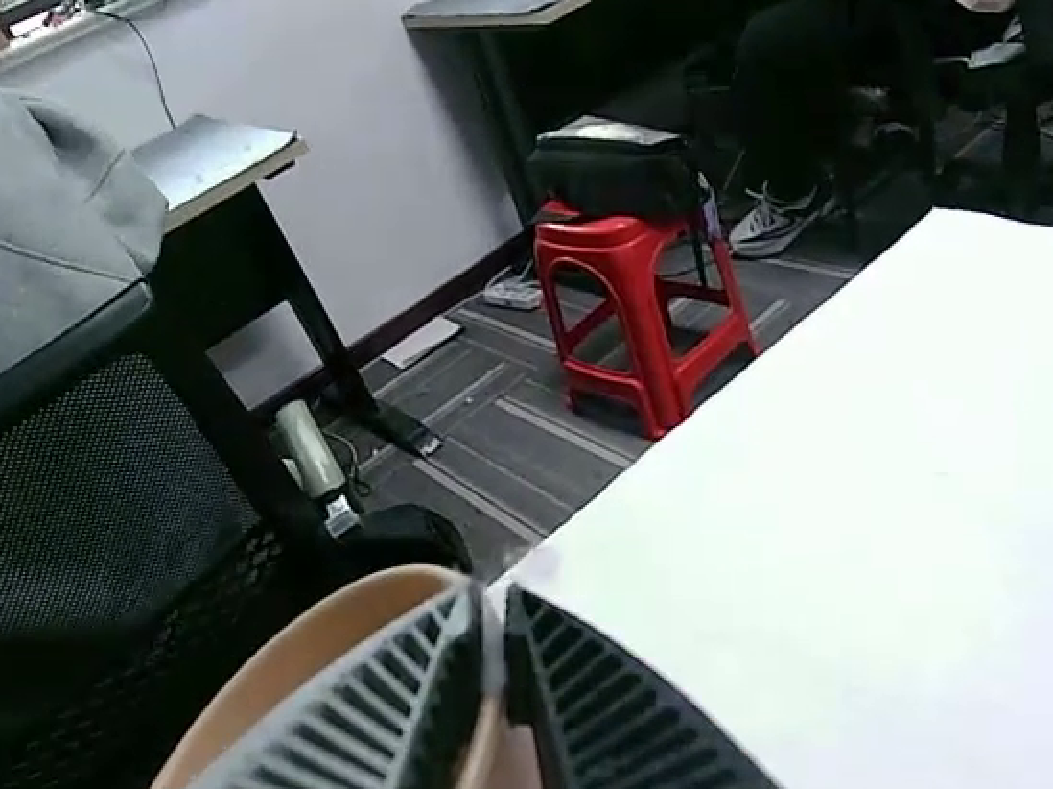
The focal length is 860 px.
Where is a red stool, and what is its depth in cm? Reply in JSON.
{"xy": [620, 250], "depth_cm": 165.4}
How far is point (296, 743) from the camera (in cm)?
9.5
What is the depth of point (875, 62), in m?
1.73
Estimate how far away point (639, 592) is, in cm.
46.4
